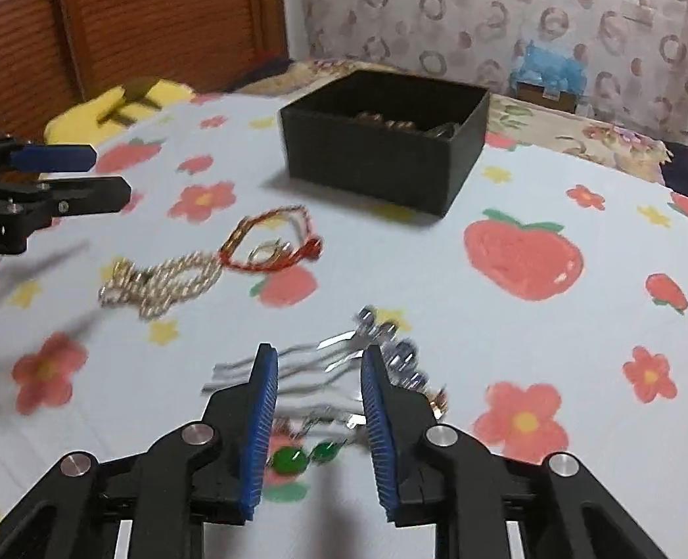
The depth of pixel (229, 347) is 19.3 centimeters.
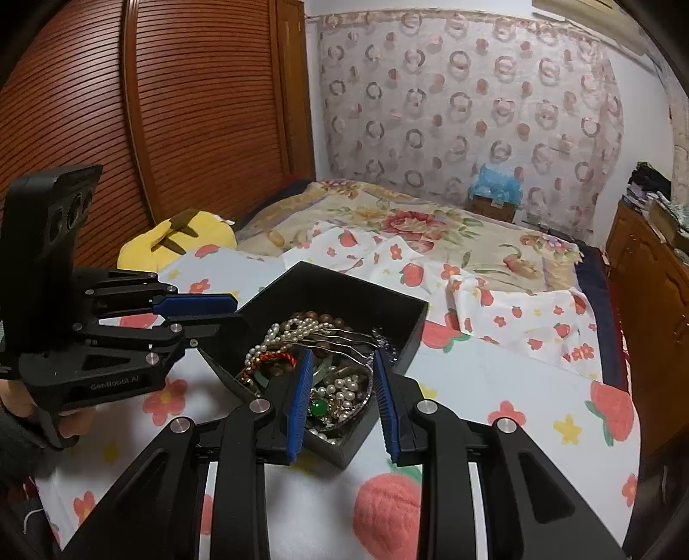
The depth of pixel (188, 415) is 18.4 centimeters.
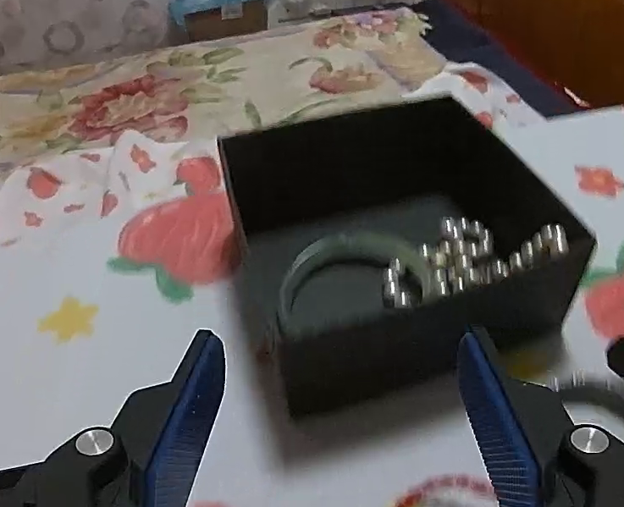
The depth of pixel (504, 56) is 108.4 centimeters.
